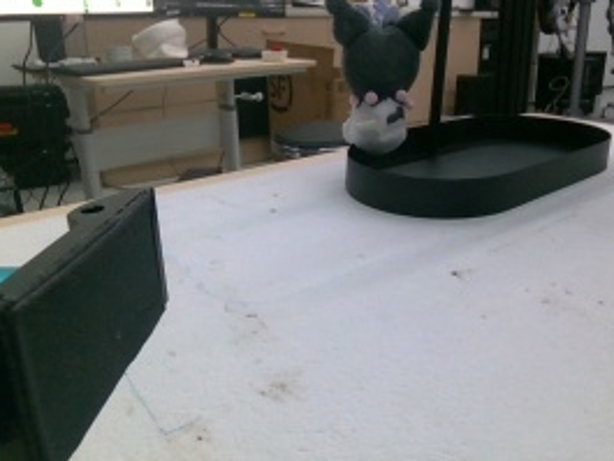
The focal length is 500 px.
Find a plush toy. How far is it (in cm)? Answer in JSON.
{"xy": [383, 38], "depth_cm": 40.1}
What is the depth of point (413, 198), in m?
0.362
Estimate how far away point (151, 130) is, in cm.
182.1
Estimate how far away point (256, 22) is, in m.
2.402
